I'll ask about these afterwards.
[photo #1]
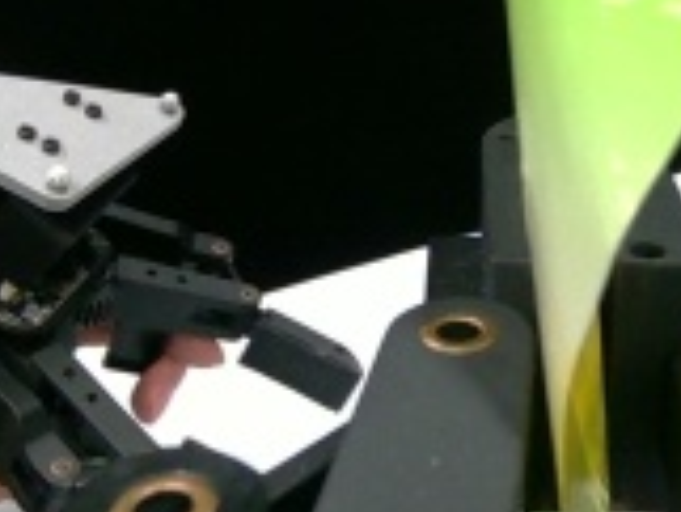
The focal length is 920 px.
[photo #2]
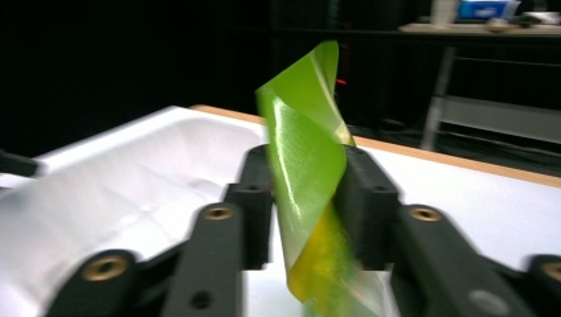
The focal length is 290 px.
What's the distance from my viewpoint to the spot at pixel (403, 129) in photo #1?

approximately 109.7 centimetres

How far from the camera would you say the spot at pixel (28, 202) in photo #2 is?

approximately 26.0 centimetres

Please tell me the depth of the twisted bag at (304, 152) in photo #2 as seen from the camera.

approximately 9.5 centimetres

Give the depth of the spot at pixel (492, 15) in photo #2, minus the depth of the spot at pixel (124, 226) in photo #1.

75.8 centimetres

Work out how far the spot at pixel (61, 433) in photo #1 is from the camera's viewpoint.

approximately 26.7 centimetres

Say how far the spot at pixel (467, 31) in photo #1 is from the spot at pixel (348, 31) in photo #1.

approximately 14.4 centimetres

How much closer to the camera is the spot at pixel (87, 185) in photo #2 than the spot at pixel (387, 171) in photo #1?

82.0 centimetres

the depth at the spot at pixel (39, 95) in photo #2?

approximately 91.1 centimetres

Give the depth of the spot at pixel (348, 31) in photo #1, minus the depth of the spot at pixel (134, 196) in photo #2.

68.2 centimetres

